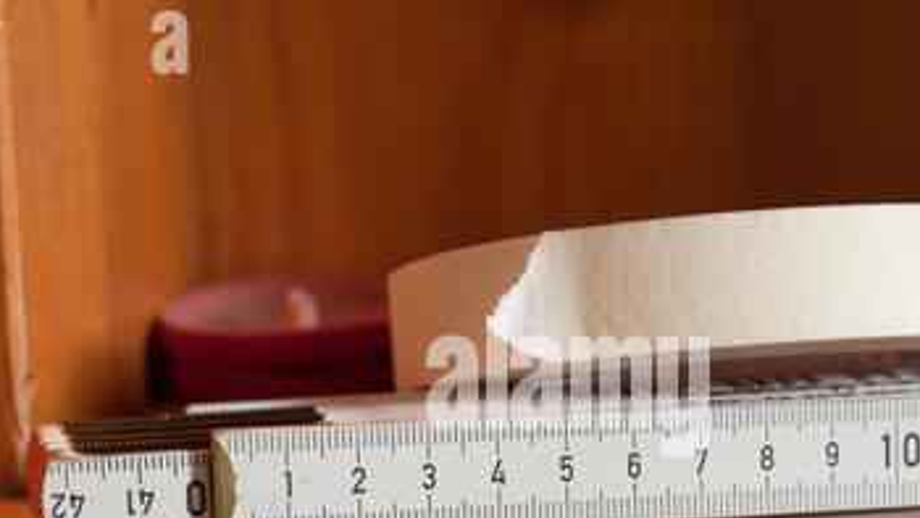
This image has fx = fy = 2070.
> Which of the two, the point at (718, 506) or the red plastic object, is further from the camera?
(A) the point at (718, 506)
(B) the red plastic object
(B)
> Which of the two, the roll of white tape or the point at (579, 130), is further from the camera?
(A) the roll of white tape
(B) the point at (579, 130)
(B)
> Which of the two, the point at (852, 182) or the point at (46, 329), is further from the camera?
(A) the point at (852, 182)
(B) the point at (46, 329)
(A)
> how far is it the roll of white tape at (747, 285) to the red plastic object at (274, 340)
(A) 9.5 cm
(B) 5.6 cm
(A)
